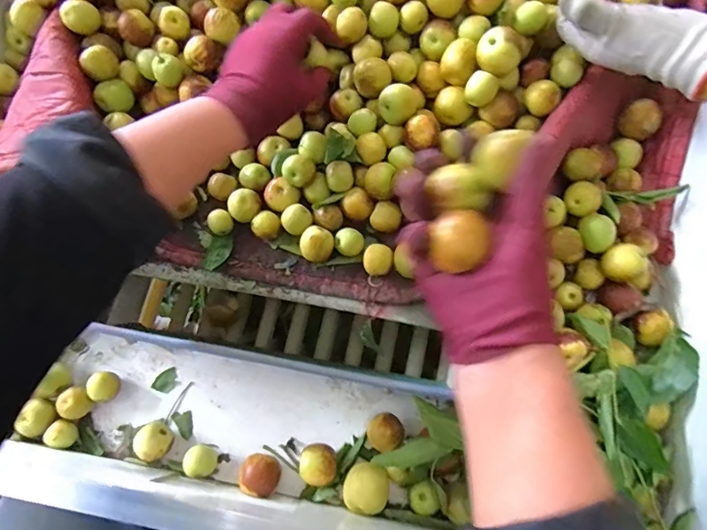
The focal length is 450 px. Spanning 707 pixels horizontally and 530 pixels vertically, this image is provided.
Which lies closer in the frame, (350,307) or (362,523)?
(362,523)

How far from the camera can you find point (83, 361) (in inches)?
18.07

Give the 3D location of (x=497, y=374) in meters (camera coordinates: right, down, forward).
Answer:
(0.085, 0.065, 0.264)

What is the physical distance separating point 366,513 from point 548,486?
0.639ft

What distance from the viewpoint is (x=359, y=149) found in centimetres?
45.2

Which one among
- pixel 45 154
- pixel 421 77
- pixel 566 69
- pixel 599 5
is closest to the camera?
pixel 45 154

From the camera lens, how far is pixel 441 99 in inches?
17.94

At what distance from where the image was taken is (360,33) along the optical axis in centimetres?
46.7

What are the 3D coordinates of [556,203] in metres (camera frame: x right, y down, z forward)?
(0.194, -0.059, 0.426)

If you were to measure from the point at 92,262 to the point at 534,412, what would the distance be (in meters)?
0.280

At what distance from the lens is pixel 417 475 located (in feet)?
1.275

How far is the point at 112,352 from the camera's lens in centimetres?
46.4

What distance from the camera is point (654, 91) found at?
471 mm

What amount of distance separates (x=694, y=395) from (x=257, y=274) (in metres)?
0.418

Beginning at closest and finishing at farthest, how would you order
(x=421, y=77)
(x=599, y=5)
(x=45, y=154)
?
(x=45, y=154), (x=599, y=5), (x=421, y=77)

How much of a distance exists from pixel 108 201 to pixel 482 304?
0.790 feet

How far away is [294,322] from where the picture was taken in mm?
566

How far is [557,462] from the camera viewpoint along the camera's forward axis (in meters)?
0.241

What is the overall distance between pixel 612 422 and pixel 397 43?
0.422m

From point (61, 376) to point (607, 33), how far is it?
569 mm

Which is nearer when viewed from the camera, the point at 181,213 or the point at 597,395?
the point at 597,395

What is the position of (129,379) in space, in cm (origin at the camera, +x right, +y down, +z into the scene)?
(-22.5, 11.5, 44.8)
